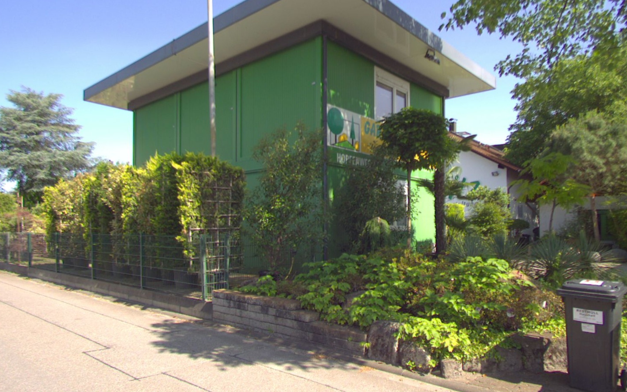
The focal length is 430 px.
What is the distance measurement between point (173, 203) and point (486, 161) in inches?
965

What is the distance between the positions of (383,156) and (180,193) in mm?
4369

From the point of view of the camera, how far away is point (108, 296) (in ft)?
30.9

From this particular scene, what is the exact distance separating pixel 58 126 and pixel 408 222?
57127 mm

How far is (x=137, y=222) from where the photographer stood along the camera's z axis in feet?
30.6

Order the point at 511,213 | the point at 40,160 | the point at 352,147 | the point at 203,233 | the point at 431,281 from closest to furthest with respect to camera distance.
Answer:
1. the point at 431,281
2. the point at 203,233
3. the point at 352,147
4. the point at 511,213
5. the point at 40,160

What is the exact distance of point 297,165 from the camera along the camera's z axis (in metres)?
7.70

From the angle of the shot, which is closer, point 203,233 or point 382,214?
point 203,233

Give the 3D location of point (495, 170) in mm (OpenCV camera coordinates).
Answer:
(11677, -1565, 27888)

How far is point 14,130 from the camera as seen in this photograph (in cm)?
5044

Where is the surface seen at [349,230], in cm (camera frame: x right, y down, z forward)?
(83, 75, 965)

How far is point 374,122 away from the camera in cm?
1121

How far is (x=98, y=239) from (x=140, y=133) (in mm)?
5653

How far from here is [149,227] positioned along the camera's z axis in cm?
871

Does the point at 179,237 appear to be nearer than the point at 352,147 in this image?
Yes

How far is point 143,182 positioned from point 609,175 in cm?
1662

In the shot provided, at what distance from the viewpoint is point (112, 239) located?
9.92 m

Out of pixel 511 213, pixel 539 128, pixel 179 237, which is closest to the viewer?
pixel 179 237

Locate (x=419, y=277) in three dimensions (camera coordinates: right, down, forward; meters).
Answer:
(1.42, 1.05, 5.71)

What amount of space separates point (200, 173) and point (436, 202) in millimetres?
6150

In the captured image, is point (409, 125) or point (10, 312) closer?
point (10, 312)

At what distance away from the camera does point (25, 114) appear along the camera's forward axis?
170 ft

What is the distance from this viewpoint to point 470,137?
1052 centimetres
